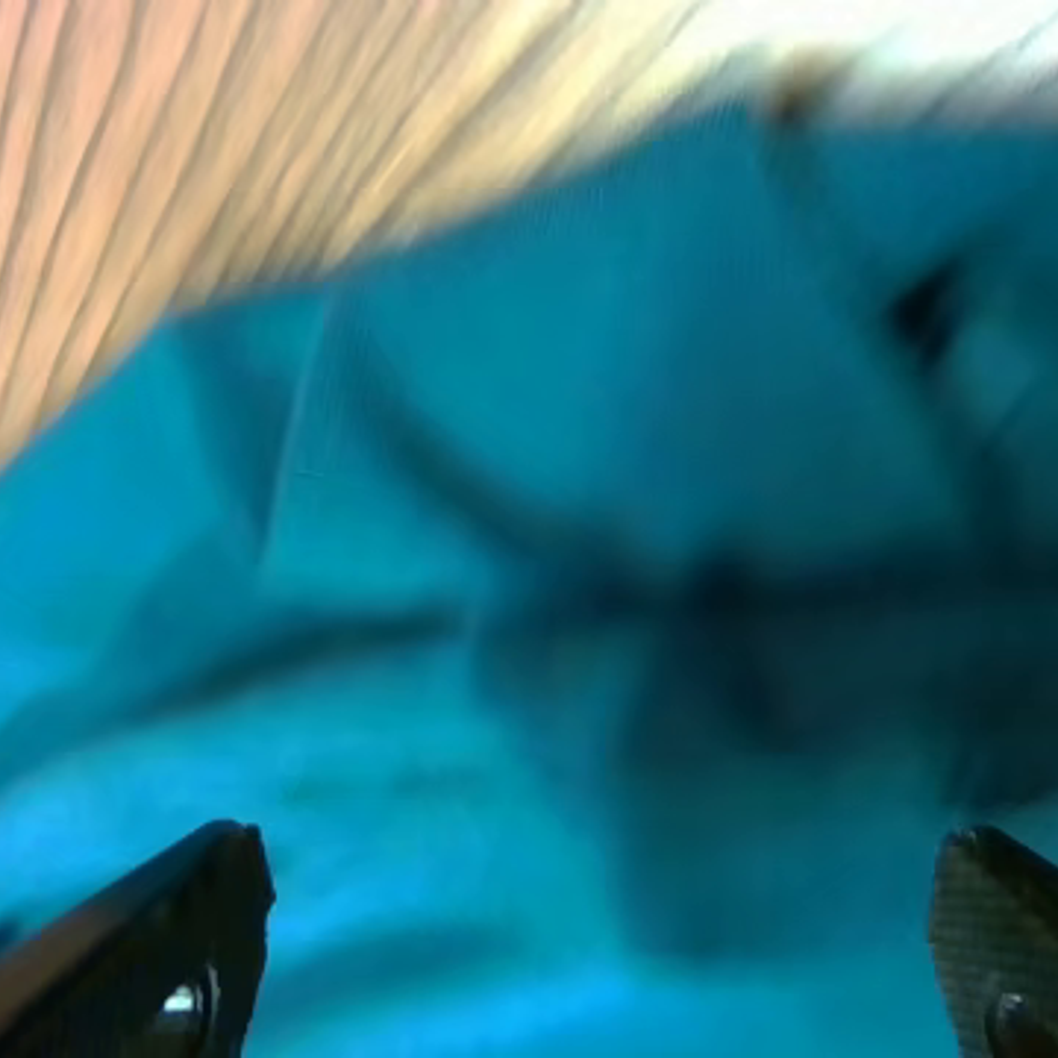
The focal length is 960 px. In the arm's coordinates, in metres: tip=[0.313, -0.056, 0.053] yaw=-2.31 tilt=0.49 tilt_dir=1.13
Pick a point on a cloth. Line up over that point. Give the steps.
Cloth: at (765, 518)
Where the gripper would land: (772, 586)
Error right in the image ~ -0.002 m
Error up in the image ~ 0.010 m
Image right, in the arm's axes = (cos(yaw), sin(yaw)) = (cos(-2.31), sin(-2.31)) = (-0.674, -0.739)
Image up, in the arm's axes = (-sin(yaw), cos(yaw)) = (0.739, -0.674)
Move = error right * image right + error up * image up = -0.002 * (-0.674, -0.739) + 0.010 * (0.739, -0.674) = (0.009, -0.005) m
Target = tip + move = (0.313, -0.056) + (0.009, -0.005) = (0.322, -0.061) m
Length of the move = sqrt(0.009**2 + (-0.005)**2) = 0.010 m
Lined up to begin with (within 0.02 m)? 0.010 < 0.02, so yes
